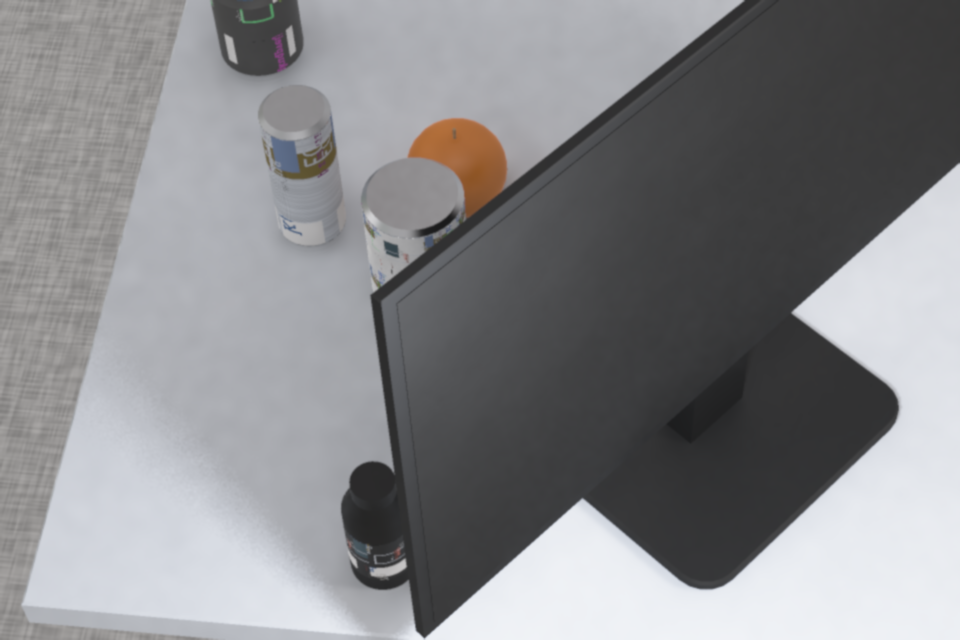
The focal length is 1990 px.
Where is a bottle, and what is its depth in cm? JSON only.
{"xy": [374, 527], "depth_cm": 130.3}
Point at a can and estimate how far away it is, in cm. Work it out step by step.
Position in the image: (303, 164)
Opposite edges: (268, 172), (337, 159)
Span in the image = √((337 - 268)² + (172 - 159)²) = 70 px
Actual span ≈ 5.2 cm
Depth = focal length × actual span / span in the image = 1990 × 5.2 / 70 = 147.8 cm
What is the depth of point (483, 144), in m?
1.51
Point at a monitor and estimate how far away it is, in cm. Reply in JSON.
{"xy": [667, 302], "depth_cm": 120.2}
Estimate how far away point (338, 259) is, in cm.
153.2
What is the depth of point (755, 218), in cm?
122.4
